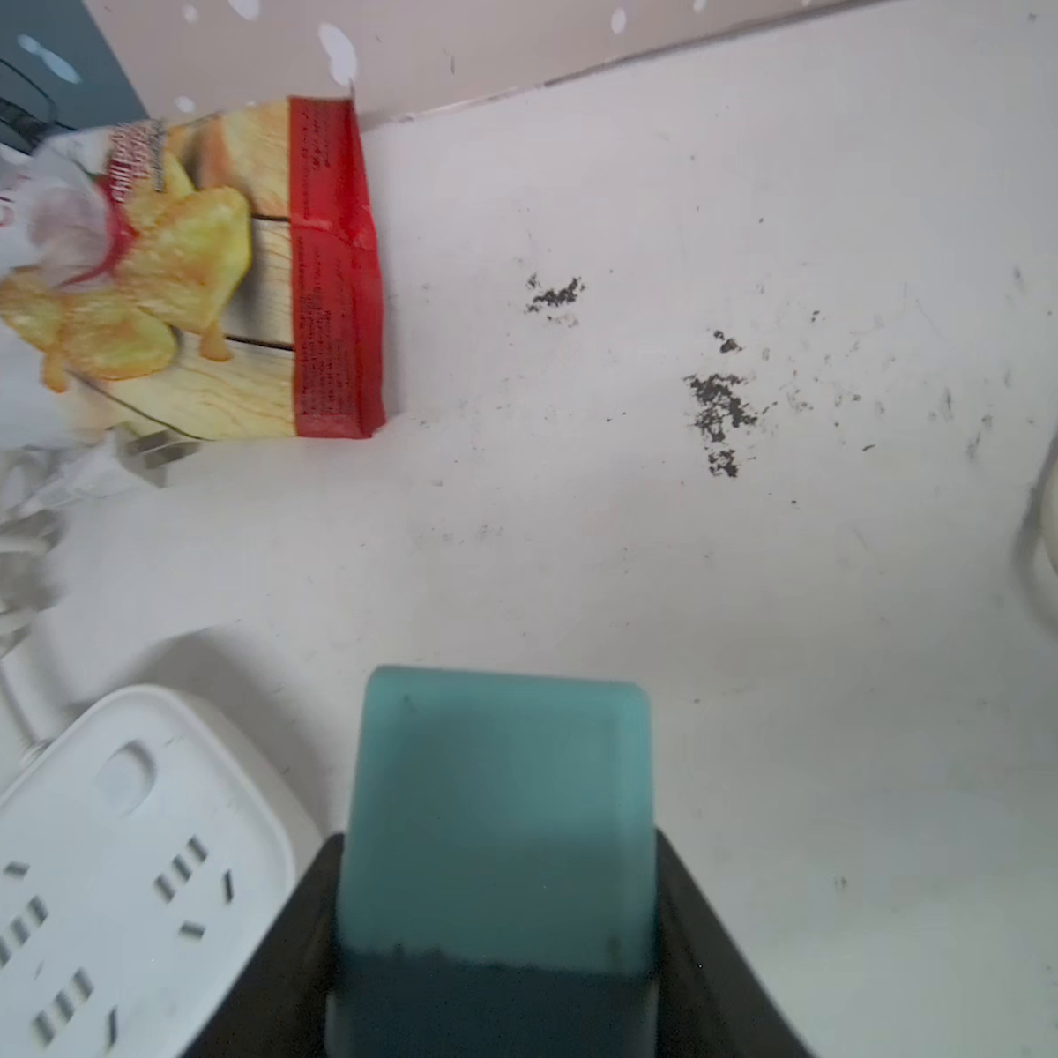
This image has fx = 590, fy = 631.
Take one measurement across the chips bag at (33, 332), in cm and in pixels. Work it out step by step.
Physical size ≈ 13.4 cm
Edge pixels: (24, 156), (40, 446)
Apparent size = √((40 − 24)² + (446 − 156)²) = 290 px
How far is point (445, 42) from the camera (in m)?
0.341
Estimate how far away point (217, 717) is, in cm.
20.4
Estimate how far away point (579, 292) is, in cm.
28.0
